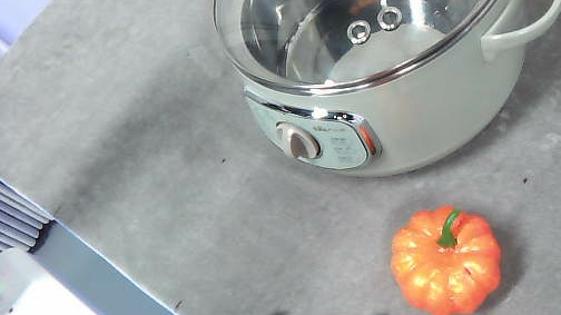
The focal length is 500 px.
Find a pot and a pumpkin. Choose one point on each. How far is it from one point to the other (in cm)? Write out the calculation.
Pot: at (432, 99), depth ≈ 35.8 cm
Pumpkin: at (445, 259), depth ≈ 35.3 cm
Gap across the image ≈ 11.4 cm
Depth gap = 35.8 − 35.3 = 0.5 cm
Distance = √(gap across the image² + depth gap²) = √(11.4² + 0.5²) = 11.4 cm
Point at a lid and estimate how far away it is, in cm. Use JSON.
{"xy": [354, 18], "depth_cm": 51.5}
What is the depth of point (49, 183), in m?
0.601
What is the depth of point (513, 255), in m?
0.392
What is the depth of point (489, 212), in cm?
41.4
